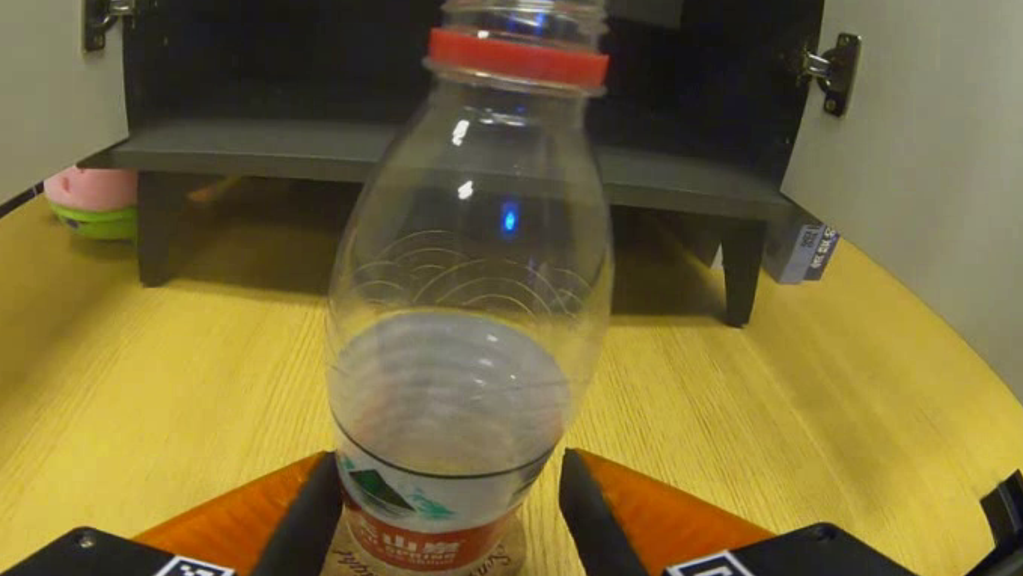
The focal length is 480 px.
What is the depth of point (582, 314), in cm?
8.9
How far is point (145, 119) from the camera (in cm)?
27.9
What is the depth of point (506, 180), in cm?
8.0
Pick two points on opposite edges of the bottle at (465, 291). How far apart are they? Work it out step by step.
Physical size ~ 5.6 cm
Edge pixels: (336, 259), (605, 326)
Apparent size = sqrt((605 - 336)**2 + (326 - 259)**2) = 277 px
